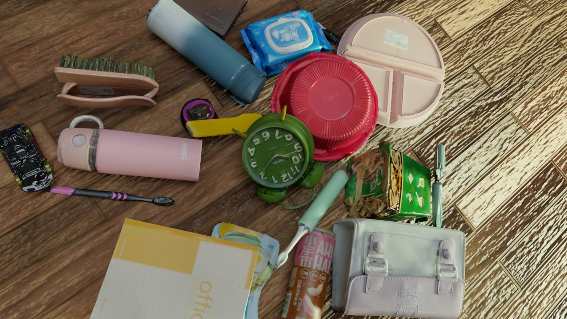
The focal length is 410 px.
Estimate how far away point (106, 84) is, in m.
0.60
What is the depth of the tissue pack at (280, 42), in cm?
73.5
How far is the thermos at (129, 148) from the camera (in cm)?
61.1
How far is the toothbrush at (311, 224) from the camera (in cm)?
62.0
